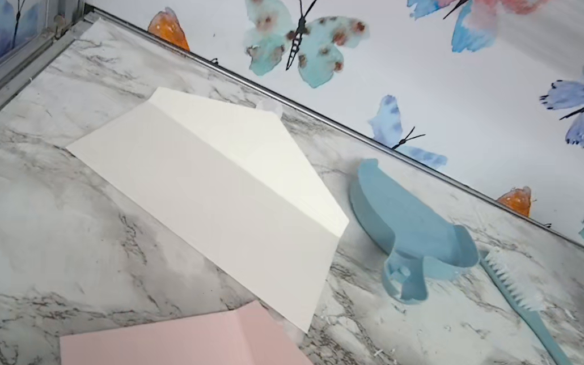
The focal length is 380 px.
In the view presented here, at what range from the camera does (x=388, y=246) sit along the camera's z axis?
36.9 centimetres

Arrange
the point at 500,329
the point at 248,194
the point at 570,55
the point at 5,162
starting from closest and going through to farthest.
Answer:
1. the point at 5,162
2. the point at 248,194
3. the point at 500,329
4. the point at 570,55

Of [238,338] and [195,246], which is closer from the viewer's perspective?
[238,338]

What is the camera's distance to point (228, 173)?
1.131ft

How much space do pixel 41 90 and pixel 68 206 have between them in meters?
0.122

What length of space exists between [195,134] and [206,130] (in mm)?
16

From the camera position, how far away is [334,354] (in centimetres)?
27.5

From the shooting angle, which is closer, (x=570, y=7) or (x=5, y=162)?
(x=5, y=162)

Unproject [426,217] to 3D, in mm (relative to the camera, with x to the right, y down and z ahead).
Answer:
(141, 37, 455)

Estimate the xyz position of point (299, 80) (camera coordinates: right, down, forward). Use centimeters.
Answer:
(0.5, -12.5, 51.9)

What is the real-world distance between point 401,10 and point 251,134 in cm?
22.5

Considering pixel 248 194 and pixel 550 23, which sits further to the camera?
pixel 550 23

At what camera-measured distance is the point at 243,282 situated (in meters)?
0.274

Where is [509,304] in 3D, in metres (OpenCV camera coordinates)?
(0.212, 0.116, 0.434)

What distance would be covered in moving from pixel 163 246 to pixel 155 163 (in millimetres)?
78

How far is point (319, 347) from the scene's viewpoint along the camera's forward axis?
0.894ft

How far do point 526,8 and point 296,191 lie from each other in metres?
0.326

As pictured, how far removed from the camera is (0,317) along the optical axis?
0.175m

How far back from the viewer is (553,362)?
1.327 feet

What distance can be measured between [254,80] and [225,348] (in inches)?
14.25

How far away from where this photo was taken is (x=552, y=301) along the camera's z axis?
48.3cm

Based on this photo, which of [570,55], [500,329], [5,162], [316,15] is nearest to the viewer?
[5,162]

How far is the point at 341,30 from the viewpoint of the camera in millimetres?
485
